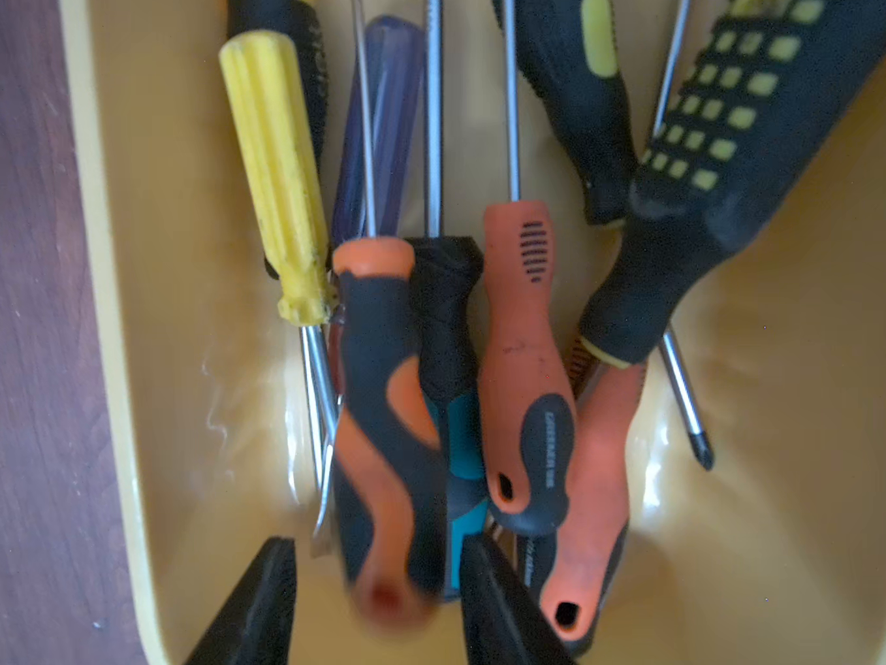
Gripper needs to go left or right to reach the glossy yellow plastic tub at (x=844, y=334)?
[a] left
[b] right
-> [b]
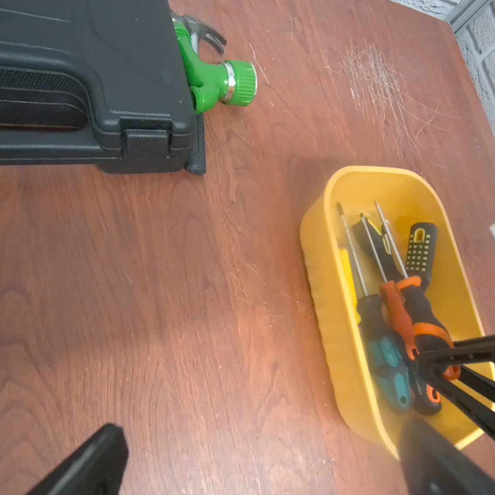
Gripper needs to go left or right to reach the black tool case at (x=2, y=77)?
[a] right
[b] left
-> [b]
